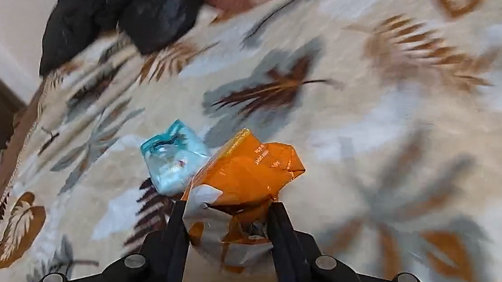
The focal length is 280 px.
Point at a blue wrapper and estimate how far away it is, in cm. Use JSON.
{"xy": [173, 159], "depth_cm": 23.7}
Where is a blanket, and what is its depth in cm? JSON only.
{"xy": [413, 96], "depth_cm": 19.8}
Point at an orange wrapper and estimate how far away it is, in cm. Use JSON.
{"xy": [246, 182], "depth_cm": 11.5}
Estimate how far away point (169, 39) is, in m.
0.432
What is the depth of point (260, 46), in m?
0.344
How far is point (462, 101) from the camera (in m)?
0.171
